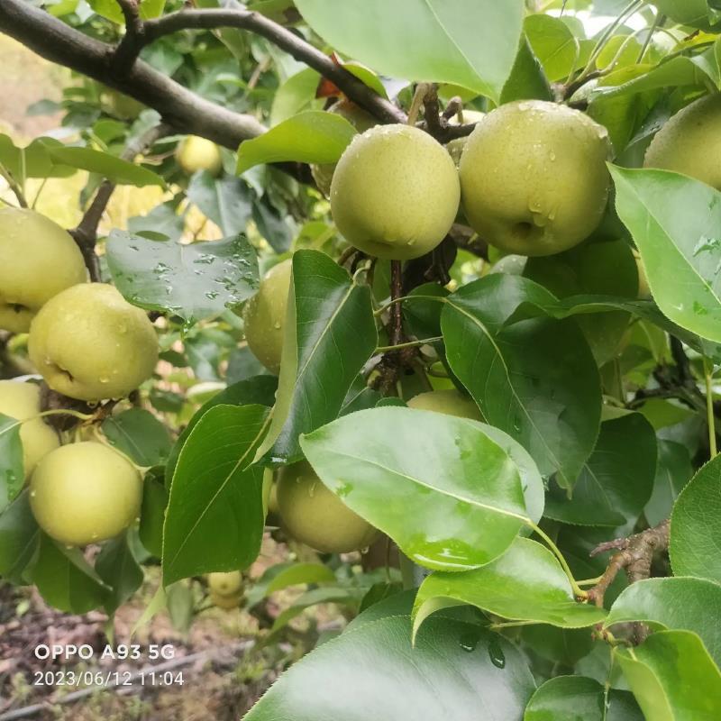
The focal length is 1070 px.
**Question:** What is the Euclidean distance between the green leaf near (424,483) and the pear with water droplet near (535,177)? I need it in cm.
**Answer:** 17.2 cm

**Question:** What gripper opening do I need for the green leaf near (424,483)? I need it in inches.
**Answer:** 2.1 in

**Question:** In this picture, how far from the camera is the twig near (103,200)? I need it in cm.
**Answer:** 67.9 cm

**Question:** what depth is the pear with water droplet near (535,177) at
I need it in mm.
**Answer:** 509 mm

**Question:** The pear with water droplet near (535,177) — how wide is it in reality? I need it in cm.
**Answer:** 7.6 cm

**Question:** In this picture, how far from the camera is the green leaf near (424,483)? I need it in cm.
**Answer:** 42.1 cm

